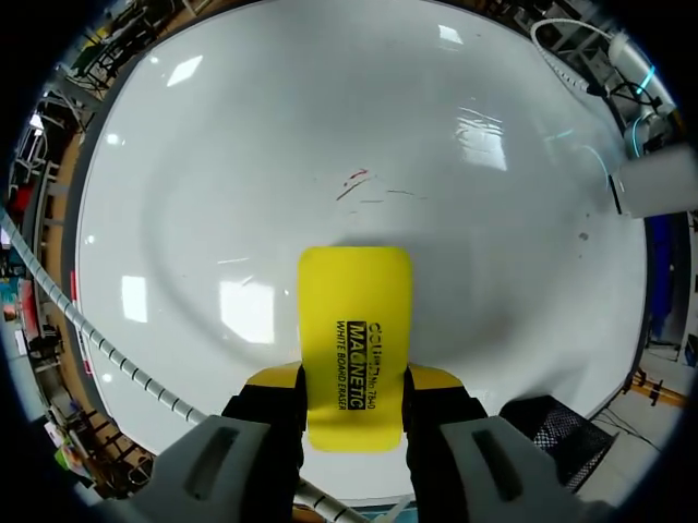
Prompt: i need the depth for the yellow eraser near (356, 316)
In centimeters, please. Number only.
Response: 9.0

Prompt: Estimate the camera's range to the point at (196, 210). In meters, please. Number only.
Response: 0.125

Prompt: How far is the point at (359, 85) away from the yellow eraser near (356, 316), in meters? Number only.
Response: 0.155

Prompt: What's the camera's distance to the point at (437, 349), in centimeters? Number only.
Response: 12.9

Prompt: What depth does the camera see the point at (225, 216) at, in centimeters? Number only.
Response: 12.5

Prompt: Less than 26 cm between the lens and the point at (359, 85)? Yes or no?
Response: yes

